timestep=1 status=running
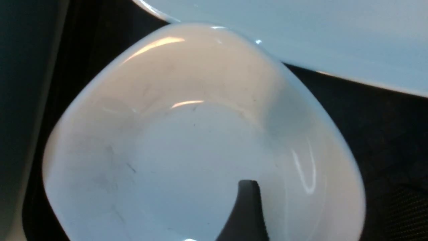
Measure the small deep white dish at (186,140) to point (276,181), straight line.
4.5 cm.

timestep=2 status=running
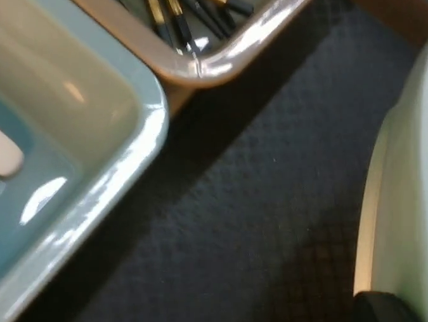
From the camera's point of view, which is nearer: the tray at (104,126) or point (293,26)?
The tray at (104,126).

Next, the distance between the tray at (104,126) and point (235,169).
8.9 cm.

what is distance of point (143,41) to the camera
27.0 cm.

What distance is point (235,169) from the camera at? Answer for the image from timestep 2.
34.9 cm.

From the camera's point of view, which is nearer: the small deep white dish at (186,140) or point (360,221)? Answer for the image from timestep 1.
Point (360,221).

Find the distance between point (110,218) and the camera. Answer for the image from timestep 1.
14.4 cm.

